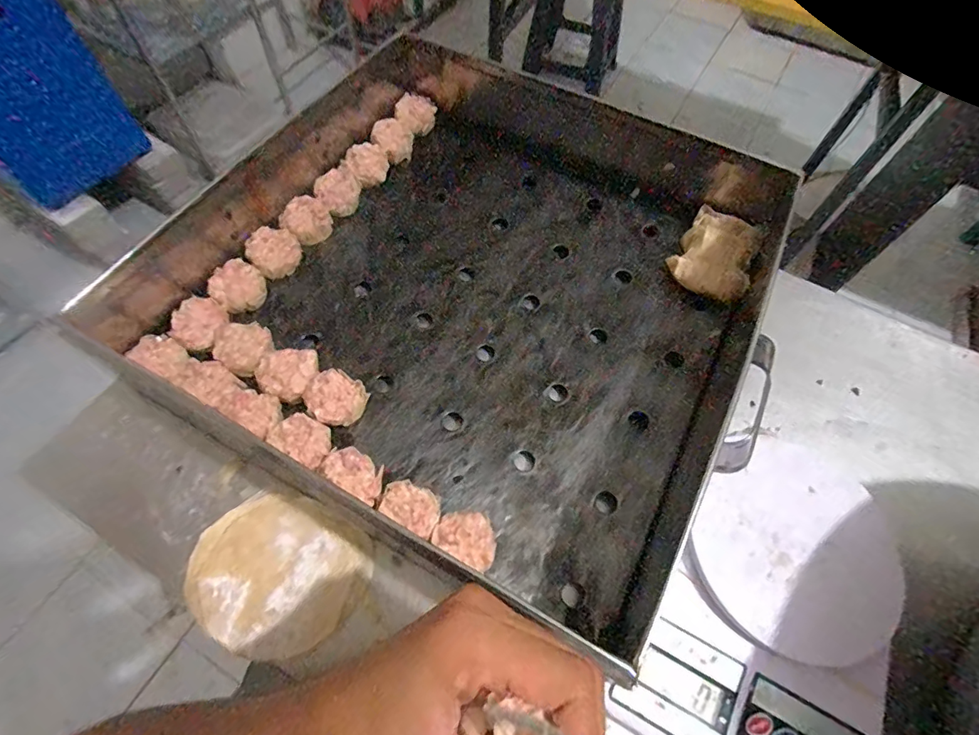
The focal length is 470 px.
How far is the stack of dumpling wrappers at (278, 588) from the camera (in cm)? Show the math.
Edges: (327, 514), (220, 645)
Real span ~ 11.3 cm
Span in pixels = sqrt((327 - 220)**2 + (645 - 514)**2) = 169 px
Depth = focal length * real span / span in pixels = 470 * 11.3 / 169 = 31.4 cm
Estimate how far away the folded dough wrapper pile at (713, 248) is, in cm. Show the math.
Edges: (665, 259), (745, 292)
Real span ~ 7.8 cm
Span in pixels = sqrt((745 - 665)**2 + (292 - 259)**2) = 87 px
Depth = focal length * real span / span in pixels = 470 * 7.8 / 87 = 42.1 cm
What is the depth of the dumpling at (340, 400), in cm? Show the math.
Edges: (310, 384), (362, 414)
Real span ~ 4.5 cm
Span in pixels = sqrt((362 - 310)**2 + (414 - 384)**2) = 60 px
Depth = focal length * real span / span in pixels = 470 * 4.5 / 60 = 35.2 cm
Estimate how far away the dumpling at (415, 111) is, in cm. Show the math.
Edges: (400, 98), (433, 128)
Real span ~ 4.7 cm
Span in pixels = sqrt((433 - 400)**2 + (128 - 98)**2) = 45 px
Depth = focal length * real span / span in pixels = 470 * 4.7 / 45 = 49.1 cm
